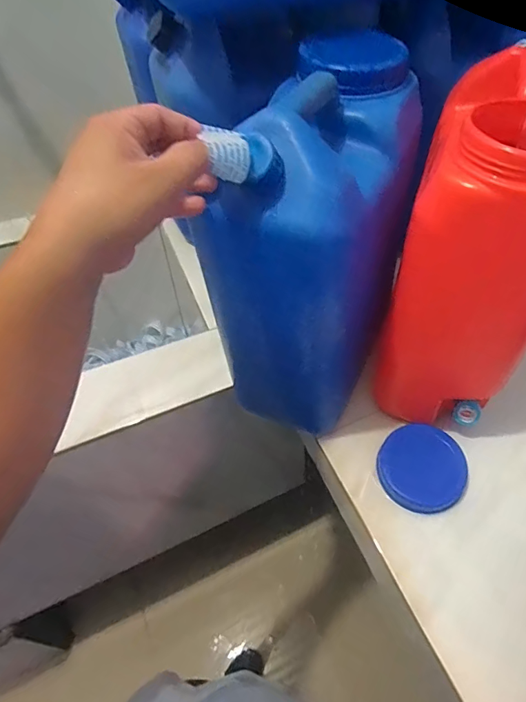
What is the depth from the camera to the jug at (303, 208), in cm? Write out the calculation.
Edge pixels: (369, 30), (262, 417)
True span across the line of sight ~ 51.0 cm
Span in the image = sqrt((369 - 262)**2 + (417 - 30)**2) = 402 px
Focal length ~ 420 px
Depth = focal length * true span / span in the image = 420 * 51.0 / 402 = 53.3 cm
